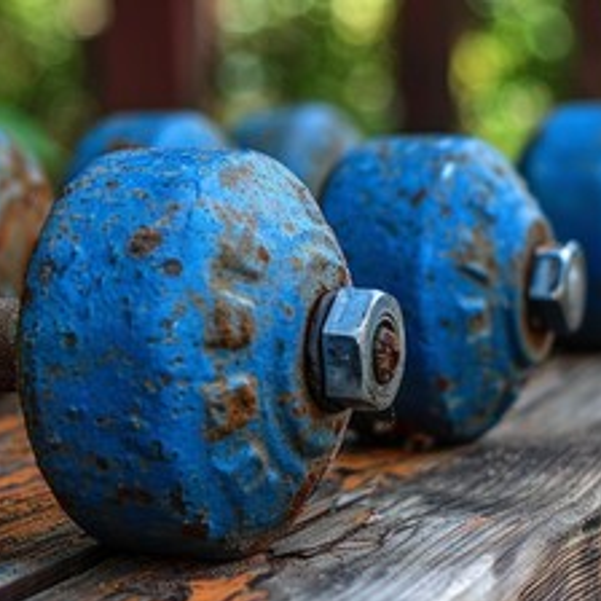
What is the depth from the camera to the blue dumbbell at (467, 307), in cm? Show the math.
Edge pixels: (377, 138), (481, 436)
Actual span across the view ≈ 11.0 cm
Span in pixels = sqrt((481 - 377)^2 + (436 - 138)^2) = 316 px
Focal length ≈ 2180 px
Distance = focal length * actual span / span in pixels = 2180 * 11.0 / 316 = 75.9 cm
